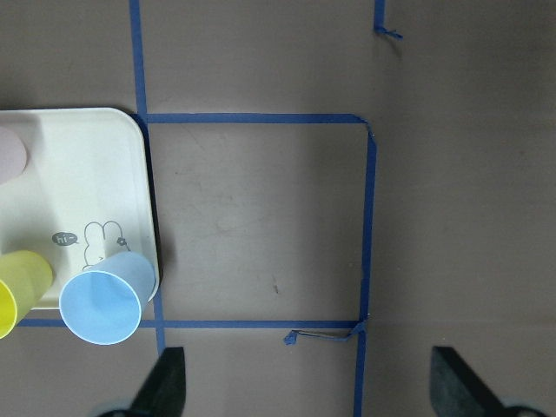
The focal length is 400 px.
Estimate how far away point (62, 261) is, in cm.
45.5
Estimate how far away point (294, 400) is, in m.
0.501
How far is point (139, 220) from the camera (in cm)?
44.3
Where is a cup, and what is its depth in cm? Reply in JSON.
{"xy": [102, 301], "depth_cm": 42.9}
